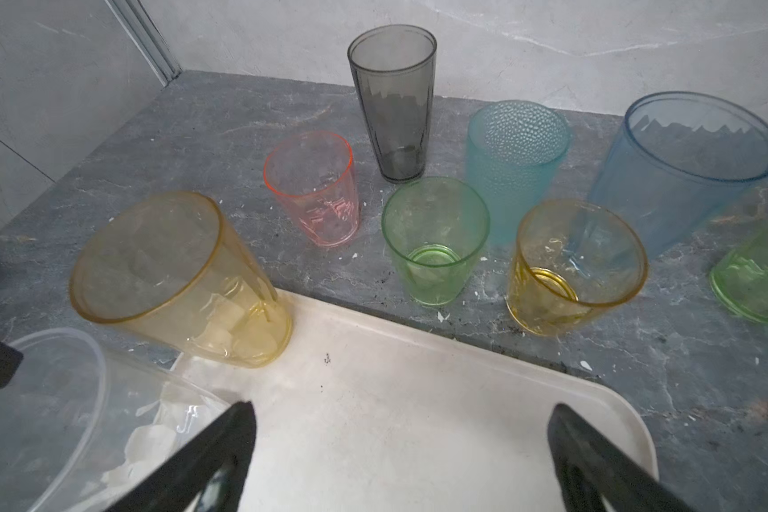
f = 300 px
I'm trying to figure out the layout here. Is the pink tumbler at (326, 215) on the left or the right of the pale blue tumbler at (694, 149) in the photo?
left

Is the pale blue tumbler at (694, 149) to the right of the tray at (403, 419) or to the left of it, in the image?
right

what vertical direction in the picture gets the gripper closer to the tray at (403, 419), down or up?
down

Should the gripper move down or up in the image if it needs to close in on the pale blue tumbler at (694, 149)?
up

